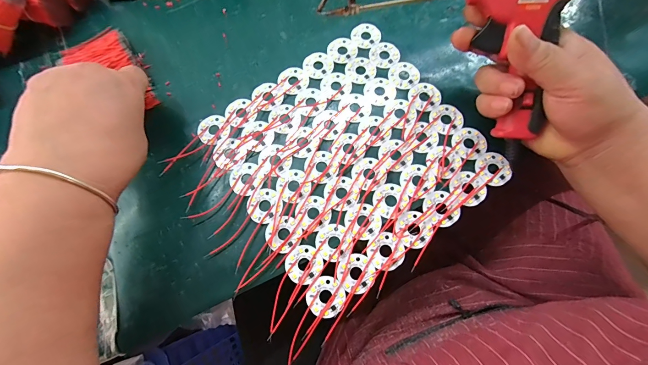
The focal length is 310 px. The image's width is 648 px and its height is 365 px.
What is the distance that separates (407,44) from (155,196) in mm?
291

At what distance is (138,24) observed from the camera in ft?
1.129

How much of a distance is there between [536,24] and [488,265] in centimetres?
24.2

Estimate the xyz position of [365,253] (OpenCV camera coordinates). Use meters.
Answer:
(0.034, 0.059, 0.257)

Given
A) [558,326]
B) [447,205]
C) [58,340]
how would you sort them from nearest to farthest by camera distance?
[58,340] < [558,326] < [447,205]

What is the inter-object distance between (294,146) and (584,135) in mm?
232

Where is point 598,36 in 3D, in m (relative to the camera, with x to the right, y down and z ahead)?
(0.290, -0.154, 0.325)

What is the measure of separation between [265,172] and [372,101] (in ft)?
0.412

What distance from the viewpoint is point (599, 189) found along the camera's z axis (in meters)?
0.253

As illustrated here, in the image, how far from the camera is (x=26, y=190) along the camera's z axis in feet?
0.572

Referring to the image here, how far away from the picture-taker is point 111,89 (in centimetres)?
22.1

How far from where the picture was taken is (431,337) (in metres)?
0.272

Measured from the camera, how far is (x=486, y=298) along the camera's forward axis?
1.017 ft

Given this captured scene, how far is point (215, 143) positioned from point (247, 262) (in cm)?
11.6

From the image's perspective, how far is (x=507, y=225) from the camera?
1.155 ft

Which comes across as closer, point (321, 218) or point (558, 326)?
point (558, 326)

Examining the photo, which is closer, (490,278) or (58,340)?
(58,340)

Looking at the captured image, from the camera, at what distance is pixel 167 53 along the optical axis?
33.1 cm

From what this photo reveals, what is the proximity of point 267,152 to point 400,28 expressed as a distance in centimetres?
19.7

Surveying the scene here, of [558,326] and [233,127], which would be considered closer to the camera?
[558,326]

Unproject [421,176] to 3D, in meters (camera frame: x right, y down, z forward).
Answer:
(0.088, -0.005, 0.276)

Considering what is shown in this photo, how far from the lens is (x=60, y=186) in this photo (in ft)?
0.592

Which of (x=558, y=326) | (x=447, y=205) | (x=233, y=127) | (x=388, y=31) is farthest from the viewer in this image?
(x=388, y=31)
